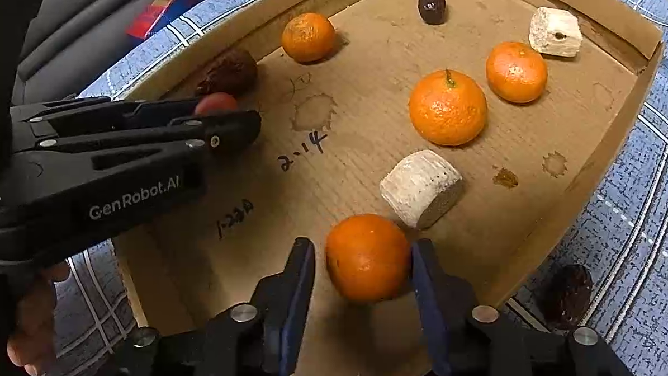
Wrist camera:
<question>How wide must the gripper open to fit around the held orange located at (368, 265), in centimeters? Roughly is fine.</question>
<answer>3</answer>
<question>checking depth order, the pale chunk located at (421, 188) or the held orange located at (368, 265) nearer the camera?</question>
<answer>held orange</answer>
